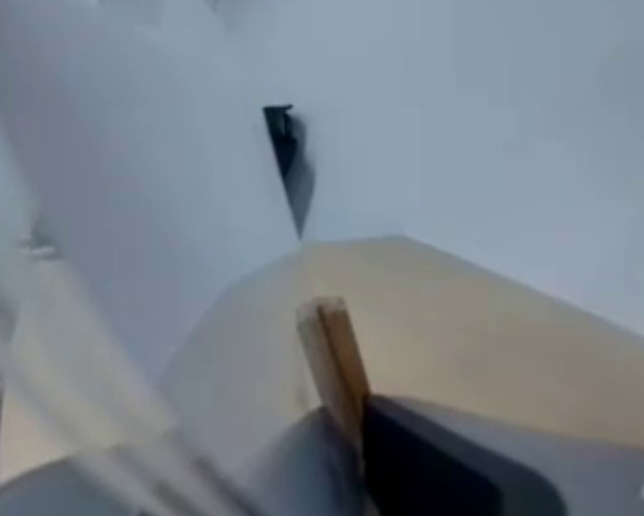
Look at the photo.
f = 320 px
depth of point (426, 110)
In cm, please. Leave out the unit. 94.8
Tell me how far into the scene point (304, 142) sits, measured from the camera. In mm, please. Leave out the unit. 1439
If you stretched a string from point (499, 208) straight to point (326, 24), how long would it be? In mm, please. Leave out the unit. 1118
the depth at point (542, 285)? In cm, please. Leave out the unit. 73.6
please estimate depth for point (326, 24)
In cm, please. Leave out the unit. 124.9
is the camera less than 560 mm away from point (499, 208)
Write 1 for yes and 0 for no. 0
